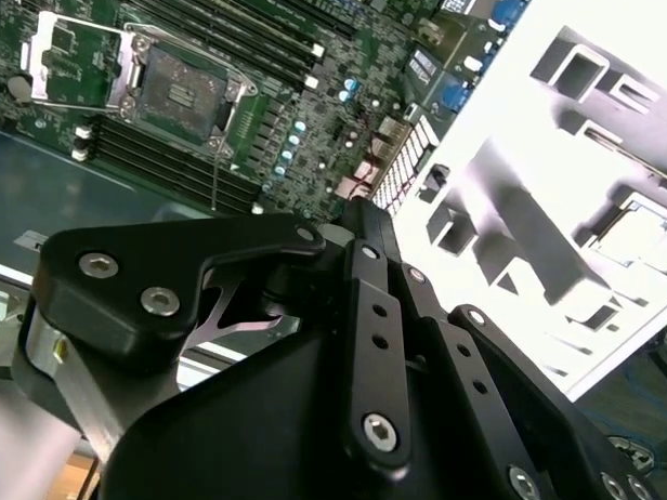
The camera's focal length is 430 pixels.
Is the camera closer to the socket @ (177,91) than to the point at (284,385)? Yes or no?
no
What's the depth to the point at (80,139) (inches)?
13.2 inches
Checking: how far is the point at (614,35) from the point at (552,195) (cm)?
12.9 centimetres
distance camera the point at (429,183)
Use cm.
20.2 centimetres
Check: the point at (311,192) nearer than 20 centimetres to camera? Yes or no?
no
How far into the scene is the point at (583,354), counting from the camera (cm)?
48.5 centimetres
